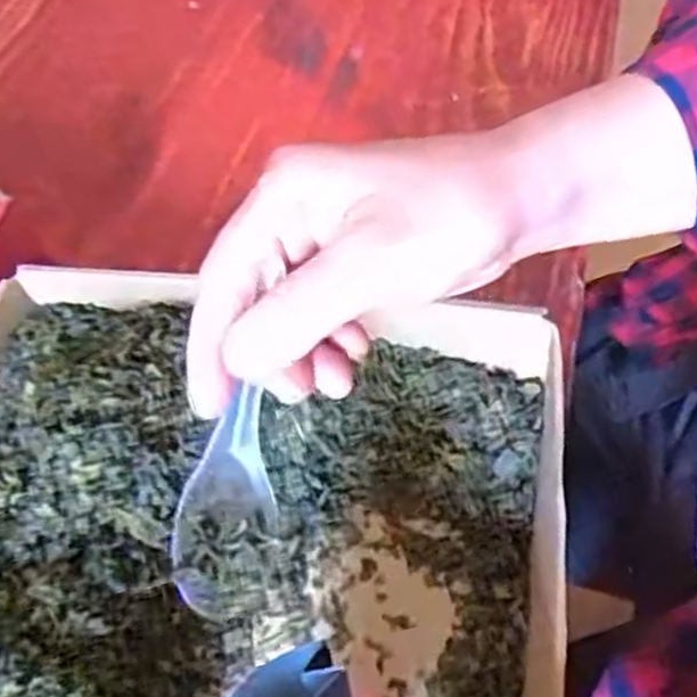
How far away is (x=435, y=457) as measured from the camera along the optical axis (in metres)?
0.421

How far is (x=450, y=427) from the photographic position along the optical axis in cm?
42.5

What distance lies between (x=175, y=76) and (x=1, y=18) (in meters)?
0.180

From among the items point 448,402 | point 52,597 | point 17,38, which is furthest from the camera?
point 17,38

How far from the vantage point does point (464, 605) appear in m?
0.402

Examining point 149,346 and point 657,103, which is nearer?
point 657,103

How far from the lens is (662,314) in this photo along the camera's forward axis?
0.491 meters

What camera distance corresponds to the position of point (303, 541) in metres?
0.425

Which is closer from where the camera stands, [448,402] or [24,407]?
[24,407]

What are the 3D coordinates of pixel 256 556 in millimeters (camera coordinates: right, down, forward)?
(-28, 66, 288)

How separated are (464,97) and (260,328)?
353mm

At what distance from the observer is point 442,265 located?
27.9cm

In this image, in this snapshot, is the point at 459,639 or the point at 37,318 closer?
the point at 459,639

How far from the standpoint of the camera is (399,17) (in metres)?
0.626

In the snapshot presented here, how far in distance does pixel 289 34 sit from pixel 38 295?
302 millimetres

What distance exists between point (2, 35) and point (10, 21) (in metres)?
0.023

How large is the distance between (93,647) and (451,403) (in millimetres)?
182

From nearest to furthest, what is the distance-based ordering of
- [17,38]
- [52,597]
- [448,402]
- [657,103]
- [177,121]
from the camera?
[657,103] < [52,597] < [448,402] < [177,121] < [17,38]

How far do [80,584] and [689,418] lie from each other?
0.292 metres

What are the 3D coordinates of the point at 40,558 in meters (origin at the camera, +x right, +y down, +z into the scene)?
(-0.122, 0.083, 0.370)

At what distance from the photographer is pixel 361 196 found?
0.273 meters

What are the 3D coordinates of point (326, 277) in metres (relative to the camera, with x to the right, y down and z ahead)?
(-0.007, -0.023, 0.272)

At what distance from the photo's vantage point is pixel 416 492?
1.401 feet
